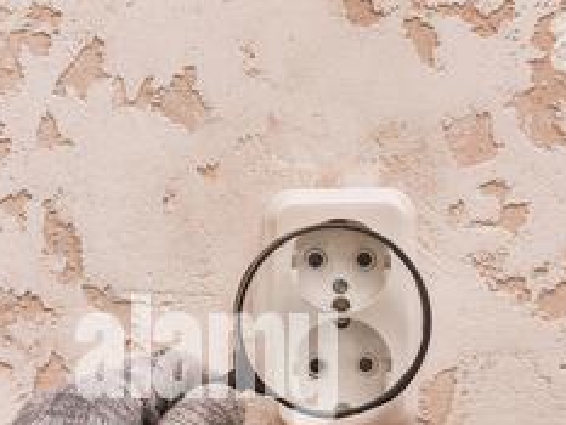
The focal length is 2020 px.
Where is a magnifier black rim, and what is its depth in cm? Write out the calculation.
Pixel: (423, 304)
Opposite edges: (239, 287), (428, 348)
Apparent size = √((428 - 239)² + (348 - 287)²) = 199 px
Physical size ≈ 7.7 cm
Distance = focal length · physical size / apparent size = 2020 · 7.7 / 199 = 78.2 cm
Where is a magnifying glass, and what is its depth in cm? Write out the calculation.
Pixel: (331, 321)
Opposite edges: (229, 375), (421, 275)
Apparent size = √((421 - 229)² + (375 - 275)²) = 216 px
Physical size ≈ 8.7 cm
Distance = focal length · physical size / apparent size = 2020 · 8.7 / 216 = 81.4 cm
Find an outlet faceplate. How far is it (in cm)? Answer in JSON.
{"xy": [360, 302], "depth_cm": 80.6}
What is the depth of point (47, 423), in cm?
74.6
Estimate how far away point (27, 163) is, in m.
0.838
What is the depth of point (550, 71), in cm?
82.3
